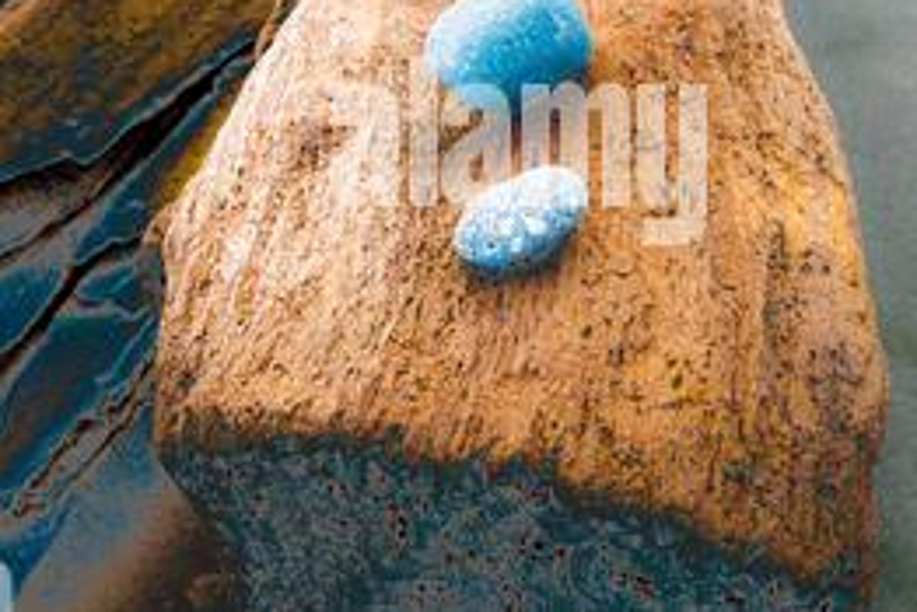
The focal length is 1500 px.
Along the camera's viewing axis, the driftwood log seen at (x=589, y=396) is 25 inches out.
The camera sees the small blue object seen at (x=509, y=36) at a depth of 30 inches.
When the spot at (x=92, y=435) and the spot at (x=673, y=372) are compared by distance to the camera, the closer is the spot at (x=673, y=372).
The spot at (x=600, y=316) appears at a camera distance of 26 inches.
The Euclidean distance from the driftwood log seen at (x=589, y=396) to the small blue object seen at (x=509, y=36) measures 8 inches.
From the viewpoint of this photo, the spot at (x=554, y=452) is 24 inches away.
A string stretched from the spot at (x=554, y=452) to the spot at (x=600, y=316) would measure 3 inches.
